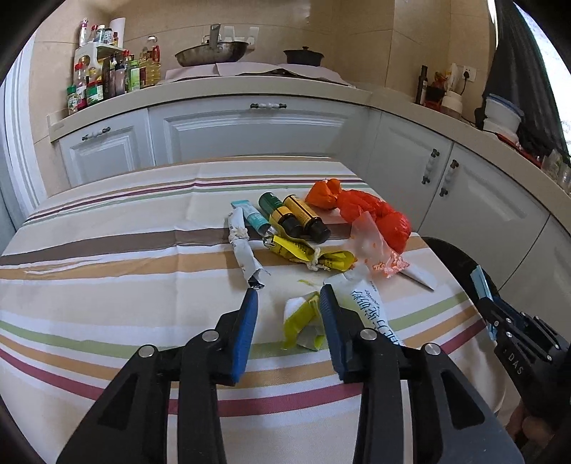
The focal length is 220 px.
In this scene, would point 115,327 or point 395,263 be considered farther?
point 395,263

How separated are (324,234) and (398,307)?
10.5cm

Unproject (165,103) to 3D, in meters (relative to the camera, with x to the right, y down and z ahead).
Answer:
(-0.377, -0.417, 0.493)

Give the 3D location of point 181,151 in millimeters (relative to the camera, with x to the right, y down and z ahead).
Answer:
(-355, -293, 625)

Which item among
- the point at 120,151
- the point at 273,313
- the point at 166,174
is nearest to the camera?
the point at 273,313

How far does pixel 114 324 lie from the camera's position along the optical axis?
130mm

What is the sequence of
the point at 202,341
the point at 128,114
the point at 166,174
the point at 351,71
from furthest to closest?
the point at 351,71
the point at 128,114
the point at 166,174
the point at 202,341

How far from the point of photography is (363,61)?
0.767 metres

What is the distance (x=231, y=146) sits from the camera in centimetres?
67.4

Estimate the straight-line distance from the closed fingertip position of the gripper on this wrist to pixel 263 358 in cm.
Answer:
5.0

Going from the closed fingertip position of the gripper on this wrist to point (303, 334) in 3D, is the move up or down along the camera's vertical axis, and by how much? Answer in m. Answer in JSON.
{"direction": "down", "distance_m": 0.029}

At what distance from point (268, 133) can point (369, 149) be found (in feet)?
1.341

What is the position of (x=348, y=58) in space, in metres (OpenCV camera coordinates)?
(0.325, -0.993, 0.854)

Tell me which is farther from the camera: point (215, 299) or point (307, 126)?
point (307, 126)

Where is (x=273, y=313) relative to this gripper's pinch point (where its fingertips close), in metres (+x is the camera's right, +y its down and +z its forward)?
(-0.011, 0.023, 0.034)

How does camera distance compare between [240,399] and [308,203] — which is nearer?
[240,399]

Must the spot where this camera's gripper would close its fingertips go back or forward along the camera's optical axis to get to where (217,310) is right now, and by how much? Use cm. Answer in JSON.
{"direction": "forward", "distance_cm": 3.0}

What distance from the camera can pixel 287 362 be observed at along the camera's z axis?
0.134m

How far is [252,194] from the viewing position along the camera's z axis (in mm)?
302

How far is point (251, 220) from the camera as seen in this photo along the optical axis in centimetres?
23.3

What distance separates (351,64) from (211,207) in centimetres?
115.4

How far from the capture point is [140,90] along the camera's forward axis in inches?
16.53

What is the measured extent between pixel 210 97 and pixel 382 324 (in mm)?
706

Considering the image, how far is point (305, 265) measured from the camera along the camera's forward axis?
0.678ft

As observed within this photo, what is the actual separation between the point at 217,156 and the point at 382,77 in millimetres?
791

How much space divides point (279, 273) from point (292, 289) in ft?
0.068

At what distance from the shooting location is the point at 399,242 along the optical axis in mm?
209
